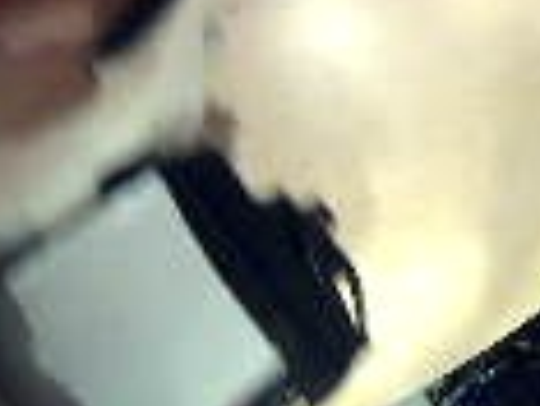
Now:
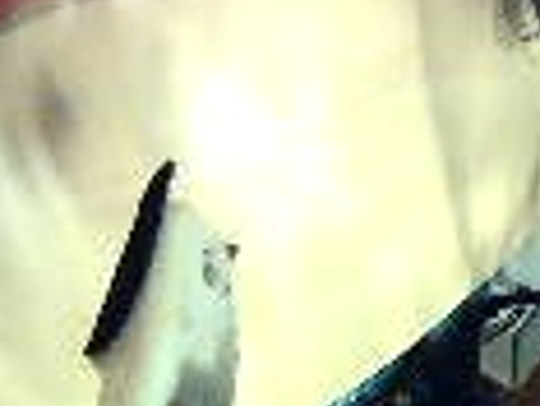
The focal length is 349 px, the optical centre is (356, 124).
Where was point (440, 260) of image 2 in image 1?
out of view
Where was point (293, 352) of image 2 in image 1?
[448, 293]
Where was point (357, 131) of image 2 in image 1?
out of view
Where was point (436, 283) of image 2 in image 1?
out of view
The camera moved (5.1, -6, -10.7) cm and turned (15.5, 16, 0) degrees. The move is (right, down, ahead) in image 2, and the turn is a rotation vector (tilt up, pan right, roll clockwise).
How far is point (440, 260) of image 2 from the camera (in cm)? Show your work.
In image 1: out of view, so can't triangulate
Depth ≈ 32.5 cm
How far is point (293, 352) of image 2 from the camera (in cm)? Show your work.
In image 1: (448, 293)
Lens distortion: too large to triangulate
Depth ≈ 23.2 cm
